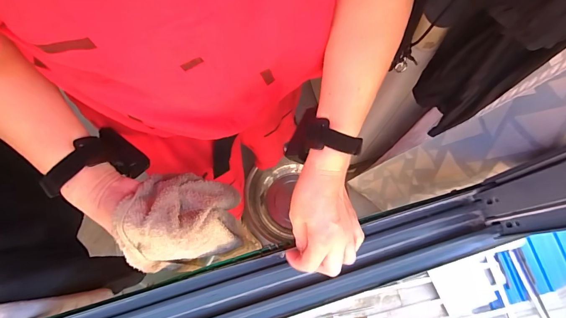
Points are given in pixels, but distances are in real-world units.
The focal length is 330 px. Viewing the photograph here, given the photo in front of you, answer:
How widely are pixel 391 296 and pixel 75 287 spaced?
227.4 centimetres

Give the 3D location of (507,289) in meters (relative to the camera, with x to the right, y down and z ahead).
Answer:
(1.611, 0.938, 2.337)

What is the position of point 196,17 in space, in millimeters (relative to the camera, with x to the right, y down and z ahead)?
(-59, -97, 223)

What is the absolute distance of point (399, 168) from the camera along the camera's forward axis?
949 millimetres

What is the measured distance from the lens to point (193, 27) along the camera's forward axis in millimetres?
230

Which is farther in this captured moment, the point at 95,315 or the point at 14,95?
the point at 95,315

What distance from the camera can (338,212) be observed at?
0.370 metres

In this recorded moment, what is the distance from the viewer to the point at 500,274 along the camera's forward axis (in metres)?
2.295

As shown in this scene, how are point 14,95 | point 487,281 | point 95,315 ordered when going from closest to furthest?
point 14,95, point 95,315, point 487,281

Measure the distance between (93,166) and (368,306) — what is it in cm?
234.7

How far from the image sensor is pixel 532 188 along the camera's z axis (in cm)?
38.4

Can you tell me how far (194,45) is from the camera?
0.815ft

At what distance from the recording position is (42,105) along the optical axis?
0.338 meters

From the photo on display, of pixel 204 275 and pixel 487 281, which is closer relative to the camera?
pixel 204 275

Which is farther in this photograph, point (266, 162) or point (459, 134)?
point (266, 162)

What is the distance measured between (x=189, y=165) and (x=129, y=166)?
13.4 cm

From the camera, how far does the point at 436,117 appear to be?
596 mm

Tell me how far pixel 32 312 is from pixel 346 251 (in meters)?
0.445

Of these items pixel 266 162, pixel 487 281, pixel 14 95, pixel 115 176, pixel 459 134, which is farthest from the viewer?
pixel 487 281

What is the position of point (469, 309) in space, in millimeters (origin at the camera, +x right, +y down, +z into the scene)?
(1295, 1043, 2257)

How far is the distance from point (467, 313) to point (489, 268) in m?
0.352

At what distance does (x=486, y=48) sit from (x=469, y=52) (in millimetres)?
31

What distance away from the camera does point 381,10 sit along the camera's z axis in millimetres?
314
